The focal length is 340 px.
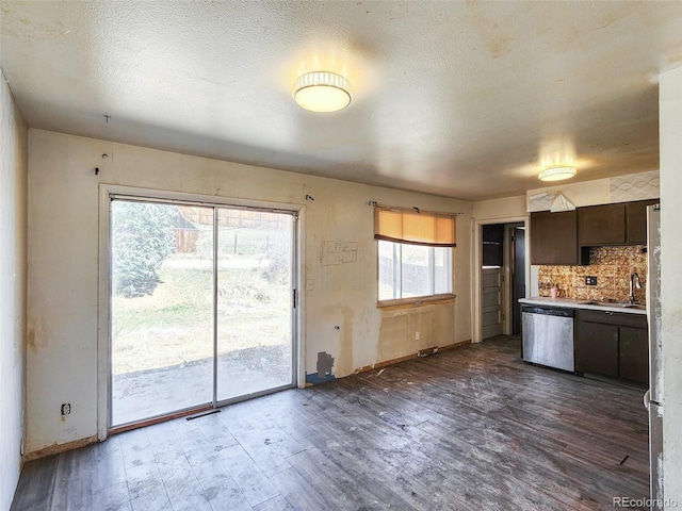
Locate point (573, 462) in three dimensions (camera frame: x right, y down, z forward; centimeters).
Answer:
(169, 151, 249)

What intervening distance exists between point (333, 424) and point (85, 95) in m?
3.08

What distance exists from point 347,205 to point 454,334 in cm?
304

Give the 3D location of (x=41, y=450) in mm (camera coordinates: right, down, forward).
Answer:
(-2276, 1484, 2598)

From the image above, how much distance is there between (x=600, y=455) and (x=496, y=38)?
297 cm

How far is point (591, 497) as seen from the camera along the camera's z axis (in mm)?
2127

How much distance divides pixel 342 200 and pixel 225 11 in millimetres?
3063

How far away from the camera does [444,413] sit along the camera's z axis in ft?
10.8

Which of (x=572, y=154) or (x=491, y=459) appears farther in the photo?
(x=572, y=154)

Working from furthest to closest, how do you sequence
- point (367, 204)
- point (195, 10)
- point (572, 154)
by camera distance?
point (367, 204) > point (572, 154) > point (195, 10)

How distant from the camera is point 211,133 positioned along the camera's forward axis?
271 centimetres

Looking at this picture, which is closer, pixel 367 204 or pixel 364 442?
pixel 364 442

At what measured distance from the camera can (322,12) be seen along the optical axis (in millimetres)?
1378

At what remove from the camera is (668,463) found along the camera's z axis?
1770 mm

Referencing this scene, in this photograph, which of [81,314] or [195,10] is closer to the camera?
[195,10]

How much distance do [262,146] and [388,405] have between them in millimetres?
2815

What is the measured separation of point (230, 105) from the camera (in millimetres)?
2225

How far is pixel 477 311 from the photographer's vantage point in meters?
6.12

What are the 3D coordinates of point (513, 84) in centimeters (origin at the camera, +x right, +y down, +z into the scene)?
(98, -98, 196)

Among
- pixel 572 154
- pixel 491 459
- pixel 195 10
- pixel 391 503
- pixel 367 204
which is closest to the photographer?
pixel 195 10

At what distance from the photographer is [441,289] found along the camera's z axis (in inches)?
227

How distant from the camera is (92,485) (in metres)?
2.28

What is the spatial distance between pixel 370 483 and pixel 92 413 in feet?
7.56
